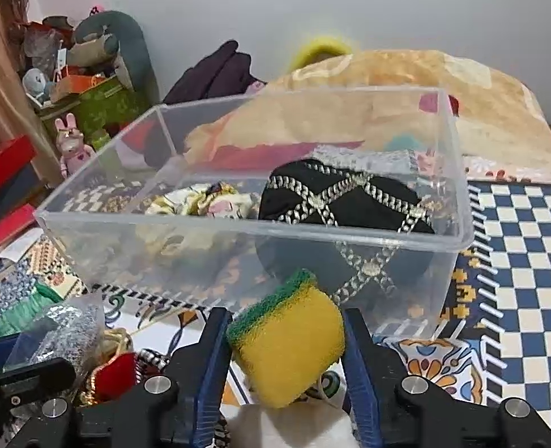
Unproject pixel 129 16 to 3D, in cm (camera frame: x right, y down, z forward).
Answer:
(-73.9, -105.5, 144.1)

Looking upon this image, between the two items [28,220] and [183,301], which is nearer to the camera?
[183,301]

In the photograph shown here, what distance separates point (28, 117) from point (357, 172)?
1.847 m

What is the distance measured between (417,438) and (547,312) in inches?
5.91

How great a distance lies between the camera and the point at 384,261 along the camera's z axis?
0.413 feet

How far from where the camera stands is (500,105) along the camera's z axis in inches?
23.38

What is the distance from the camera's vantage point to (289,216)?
182 mm

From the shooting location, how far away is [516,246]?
0.612 ft

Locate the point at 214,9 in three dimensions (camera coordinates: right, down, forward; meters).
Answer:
(-0.285, -1.001, 1.398)

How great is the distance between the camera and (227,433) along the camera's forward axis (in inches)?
4.49

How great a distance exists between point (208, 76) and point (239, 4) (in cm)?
75.2

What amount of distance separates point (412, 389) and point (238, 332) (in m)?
0.054

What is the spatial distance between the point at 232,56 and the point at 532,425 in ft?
3.491

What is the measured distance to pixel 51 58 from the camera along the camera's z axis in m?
1.488

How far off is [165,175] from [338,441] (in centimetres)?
28.0

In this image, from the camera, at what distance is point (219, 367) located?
8.9 cm

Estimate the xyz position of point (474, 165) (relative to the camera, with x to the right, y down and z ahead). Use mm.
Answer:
(210, -64, 326)

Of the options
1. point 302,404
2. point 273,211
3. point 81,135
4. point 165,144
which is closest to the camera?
point 302,404

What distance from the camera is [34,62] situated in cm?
149.4

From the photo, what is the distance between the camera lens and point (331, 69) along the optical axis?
2.469 ft

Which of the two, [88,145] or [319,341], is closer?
[319,341]

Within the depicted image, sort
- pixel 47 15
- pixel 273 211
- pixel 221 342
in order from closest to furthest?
pixel 221 342 < pixel 273 211 < pixel 47 15

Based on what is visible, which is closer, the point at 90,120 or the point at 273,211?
the point at 273,211
